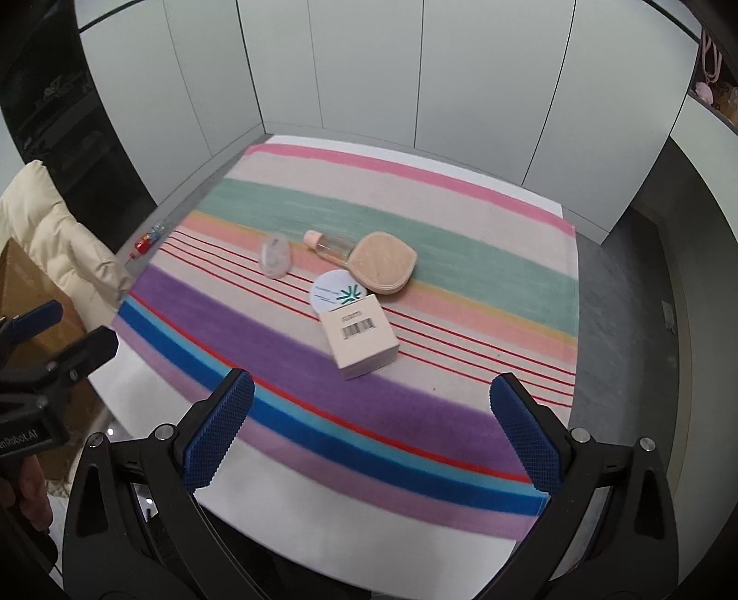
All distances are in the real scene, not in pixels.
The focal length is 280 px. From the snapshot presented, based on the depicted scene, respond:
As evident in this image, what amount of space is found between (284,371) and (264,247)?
0.149 metres

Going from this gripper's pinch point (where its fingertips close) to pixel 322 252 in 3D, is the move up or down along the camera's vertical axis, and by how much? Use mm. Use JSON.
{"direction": "up", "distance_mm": 80}

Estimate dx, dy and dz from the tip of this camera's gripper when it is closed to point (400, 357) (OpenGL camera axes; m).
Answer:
(0.027, -0.025, -0.131)

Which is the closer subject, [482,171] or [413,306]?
[413,306]

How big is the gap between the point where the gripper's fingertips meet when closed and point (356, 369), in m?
0.106

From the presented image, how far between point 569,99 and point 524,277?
806mm

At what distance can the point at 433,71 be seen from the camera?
2.511 ft

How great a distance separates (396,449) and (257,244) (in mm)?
281

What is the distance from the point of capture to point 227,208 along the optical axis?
1.234 feet

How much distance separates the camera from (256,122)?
129.5 centimetres

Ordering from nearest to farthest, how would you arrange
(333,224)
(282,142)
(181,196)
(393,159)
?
(333,224), (393,159), (282,142), (181,196)

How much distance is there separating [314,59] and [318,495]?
53.84 inches

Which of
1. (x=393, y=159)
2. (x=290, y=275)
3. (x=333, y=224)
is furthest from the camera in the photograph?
(x=393, y=159)

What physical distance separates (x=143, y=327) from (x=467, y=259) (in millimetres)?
415

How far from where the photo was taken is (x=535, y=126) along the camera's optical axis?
2.424 feet

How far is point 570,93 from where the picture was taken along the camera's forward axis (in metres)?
0.563

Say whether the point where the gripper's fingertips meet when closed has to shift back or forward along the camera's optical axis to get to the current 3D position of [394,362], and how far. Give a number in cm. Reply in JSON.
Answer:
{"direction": "forward", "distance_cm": 12.8}

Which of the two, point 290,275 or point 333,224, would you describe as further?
point 333,224

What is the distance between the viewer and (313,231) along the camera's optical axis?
0.344 metres

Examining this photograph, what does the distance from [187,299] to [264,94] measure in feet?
4.576

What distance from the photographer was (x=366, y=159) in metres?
0.424

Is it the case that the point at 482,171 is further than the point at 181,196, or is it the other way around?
the point at 181,196

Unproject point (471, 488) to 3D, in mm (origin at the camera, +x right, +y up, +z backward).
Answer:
(88, -172, -192)

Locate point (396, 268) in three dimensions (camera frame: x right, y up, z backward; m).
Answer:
(0.026, 0.022, -0.273)

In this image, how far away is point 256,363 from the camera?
25.8 cm

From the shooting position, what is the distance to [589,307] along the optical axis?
30.97 inches

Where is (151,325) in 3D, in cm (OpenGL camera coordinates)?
(-27.4, -4.3, -27.8)
